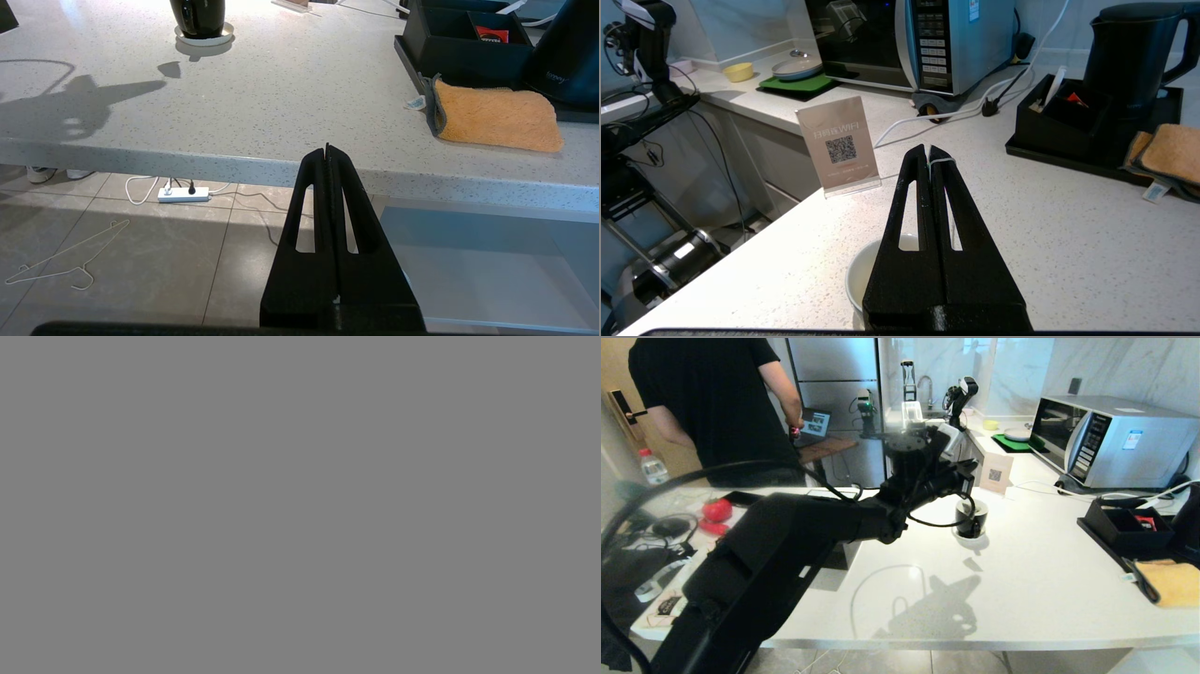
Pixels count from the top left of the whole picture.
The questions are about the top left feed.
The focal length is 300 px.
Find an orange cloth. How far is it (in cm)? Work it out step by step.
Position in the image: (495, 116)
Opposite edges: (427, 104), (558, 129)
Apparent span = √((558 - 427)² + (129 - 104)²) = 133 px
Real span ≈ 15.1 cm
Distance from the camera = focal length × real span / apparent span = 300 × 15.1 / 133 = 34.1 cm
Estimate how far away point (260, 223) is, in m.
1.27
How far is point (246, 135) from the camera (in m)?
0.34
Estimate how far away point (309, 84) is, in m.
0.42
